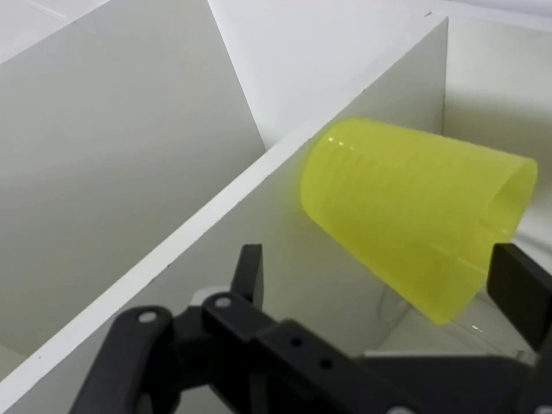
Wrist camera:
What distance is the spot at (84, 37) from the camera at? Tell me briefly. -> Somewhere near 0.361 m.
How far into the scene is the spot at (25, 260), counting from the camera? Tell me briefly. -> It's 0.406 m away.
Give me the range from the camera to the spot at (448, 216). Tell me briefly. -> 0.162 m from the camera.
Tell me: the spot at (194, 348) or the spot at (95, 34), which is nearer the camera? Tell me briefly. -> The spot at (194, 348) is closer to the camera.
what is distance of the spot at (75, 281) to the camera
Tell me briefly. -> Somewhere near 0.450 m.
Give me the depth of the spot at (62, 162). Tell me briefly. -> Roughly 0.391 m from the viewpoint.
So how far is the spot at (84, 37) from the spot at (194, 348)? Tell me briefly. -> Just about 0.335 m.
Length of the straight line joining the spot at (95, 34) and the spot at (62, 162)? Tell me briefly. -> About 0.116 m, straight-line.
